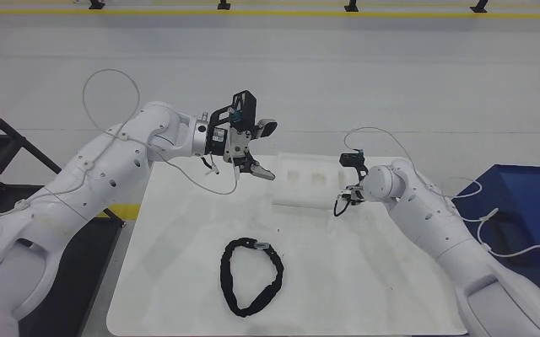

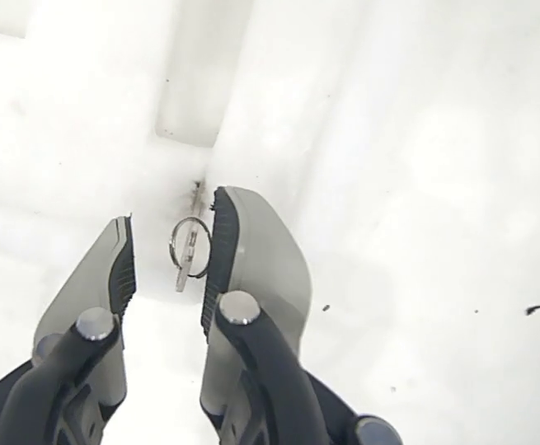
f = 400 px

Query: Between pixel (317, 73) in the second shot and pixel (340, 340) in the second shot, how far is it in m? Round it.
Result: 0.14 metres
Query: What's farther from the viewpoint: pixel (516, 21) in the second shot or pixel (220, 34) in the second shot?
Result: pixel (516, 21) in the second shot
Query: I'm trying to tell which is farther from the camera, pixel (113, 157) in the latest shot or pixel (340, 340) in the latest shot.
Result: pixel (340, 340) in the latest shot
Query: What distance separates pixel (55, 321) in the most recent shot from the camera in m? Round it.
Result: 0.09 metres
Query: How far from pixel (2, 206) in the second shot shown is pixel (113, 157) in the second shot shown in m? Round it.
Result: 0.06 metres
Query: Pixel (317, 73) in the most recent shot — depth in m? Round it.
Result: 0.15 metres
